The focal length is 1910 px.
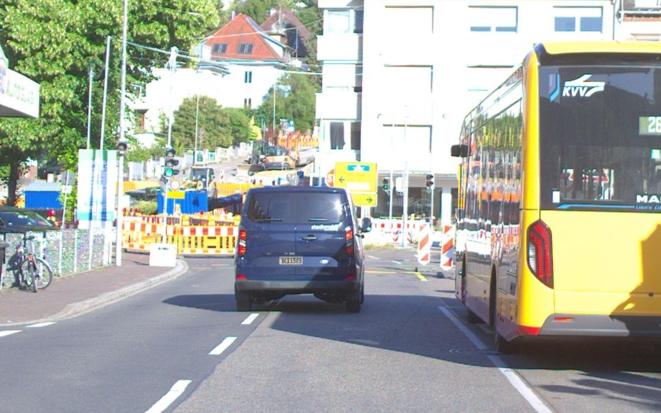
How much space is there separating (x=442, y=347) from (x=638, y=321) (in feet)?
14.7

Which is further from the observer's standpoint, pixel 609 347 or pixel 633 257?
pixel 609 347

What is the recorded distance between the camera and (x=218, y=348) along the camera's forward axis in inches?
844

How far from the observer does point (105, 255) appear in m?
45.7

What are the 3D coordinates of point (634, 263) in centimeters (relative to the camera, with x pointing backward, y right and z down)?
(-1828, 292, 55)

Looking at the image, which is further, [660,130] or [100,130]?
[100,130]

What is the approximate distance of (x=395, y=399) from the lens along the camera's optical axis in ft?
53.4

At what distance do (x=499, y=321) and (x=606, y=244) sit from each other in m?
4.73

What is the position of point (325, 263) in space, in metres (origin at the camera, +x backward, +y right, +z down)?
(-28.88, -0.08, 0.86)

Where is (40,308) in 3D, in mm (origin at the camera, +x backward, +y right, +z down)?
(-29983, -4554, 1590)

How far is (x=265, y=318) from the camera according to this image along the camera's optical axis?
27780 mm

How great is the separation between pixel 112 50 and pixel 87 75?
1.22m

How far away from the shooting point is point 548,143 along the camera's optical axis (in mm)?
18368

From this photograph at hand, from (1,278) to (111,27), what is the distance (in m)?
33.5

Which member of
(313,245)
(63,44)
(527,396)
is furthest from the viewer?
(63,44)

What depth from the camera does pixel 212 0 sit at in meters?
61.4

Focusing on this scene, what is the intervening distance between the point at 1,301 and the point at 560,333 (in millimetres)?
13387

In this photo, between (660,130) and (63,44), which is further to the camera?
(63,44)

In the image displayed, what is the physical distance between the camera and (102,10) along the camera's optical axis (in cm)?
6215

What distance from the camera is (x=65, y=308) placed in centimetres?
3017

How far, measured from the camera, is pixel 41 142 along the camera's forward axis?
60531 millimetres

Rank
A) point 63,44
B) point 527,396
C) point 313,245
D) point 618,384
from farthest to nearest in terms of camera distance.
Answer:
point 63,44 → point 313,245 → point 618,384 → point 527,396

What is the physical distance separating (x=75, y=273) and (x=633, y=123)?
79.9ft
